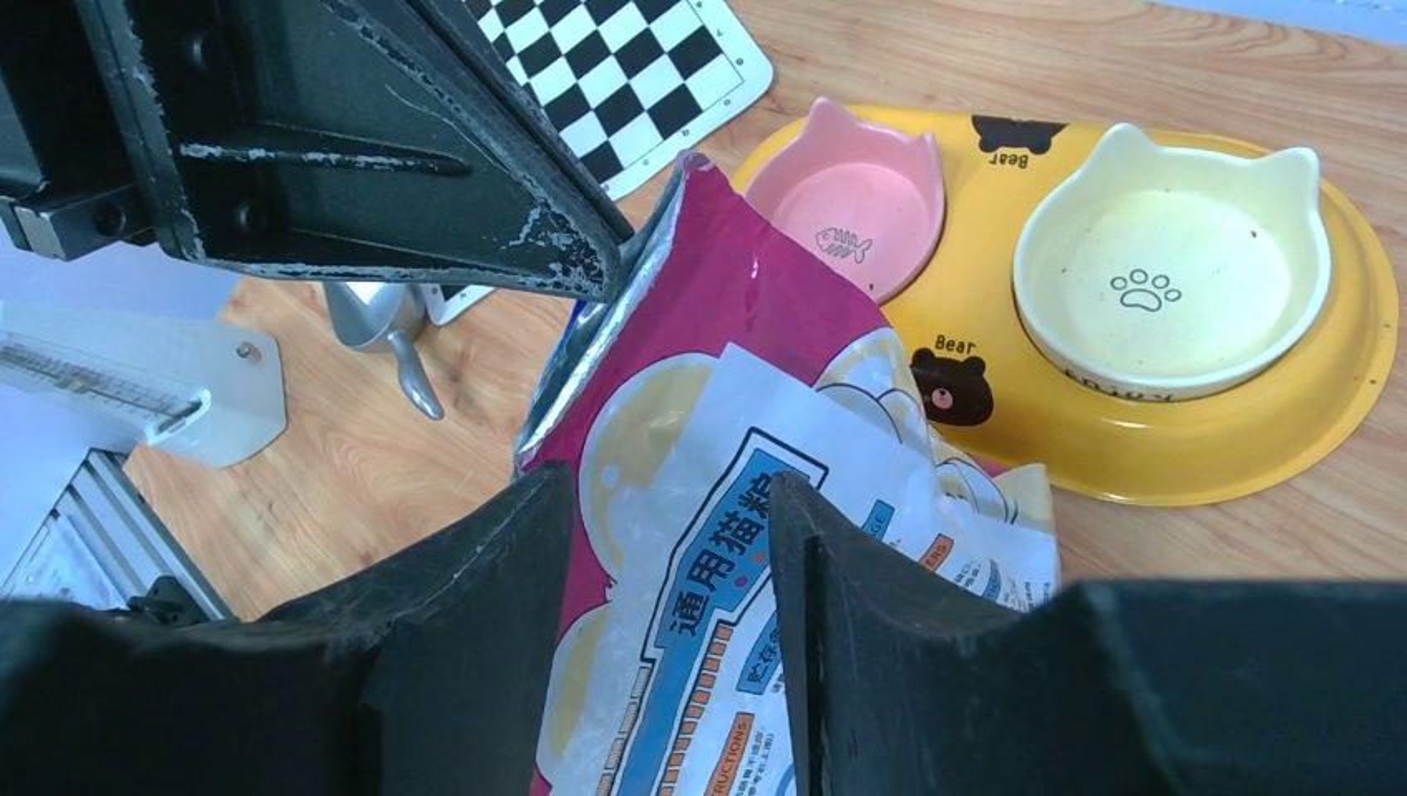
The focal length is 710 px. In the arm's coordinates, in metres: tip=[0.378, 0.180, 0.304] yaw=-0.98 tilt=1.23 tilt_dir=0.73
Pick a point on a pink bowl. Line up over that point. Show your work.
Pink bowl: at (847, 186)
Going straight down, the gripper lands at: (708, 498)
Gap right in the picture ≈ 0.005 m
Gap up in the picture ≈ 0.240 m
Picture right, in the arm's axes = (cos(yaw), sin(yaw)) = (cos(-0.98), sin(-0.98)) = (0.557, -0.830)
Picture up, in the arm's axes = (-sin(yaw), cos(yaw)) = (0.830, 0.557)
Move = gap right * picture right + gap up * picture up = 0.005 * (0.557, -0.830) + 0.240 * (0.830, 0.557) = (0.202, 0.130) m
Target = tip + move = (0.378, 0.180) + (0.202, 0.130) = (0.580, 0.310) m
Distance to move = sqrt(0.202^2 + 0.130^2) = 0.240 m
Already lined up (within 0.02 m)? 0.240 >= 0.02, so no
